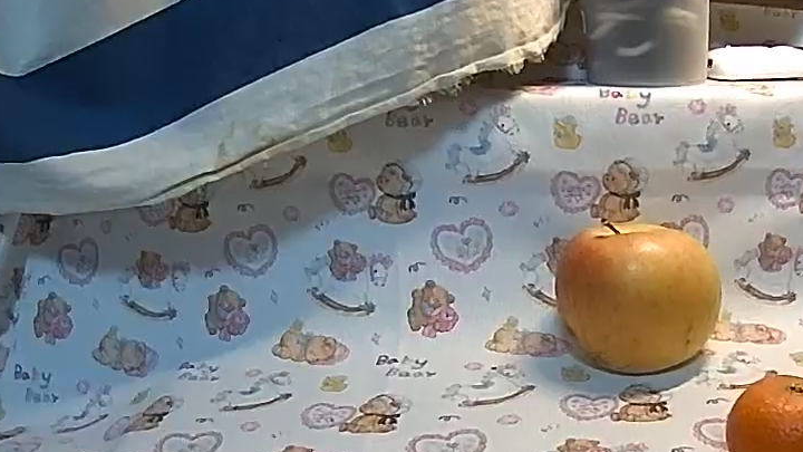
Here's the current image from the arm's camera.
<question>Is the breadth of the large yellow apple seen at x=637, y=292 smaller than 100 mm? (yes/no)</question>
<answer>yes</answer>
<question>From this vantage point, how far off is the large yellow apple seen at x=637, y=292? Answer in mm.</question>
<answer>328 mm</answer>
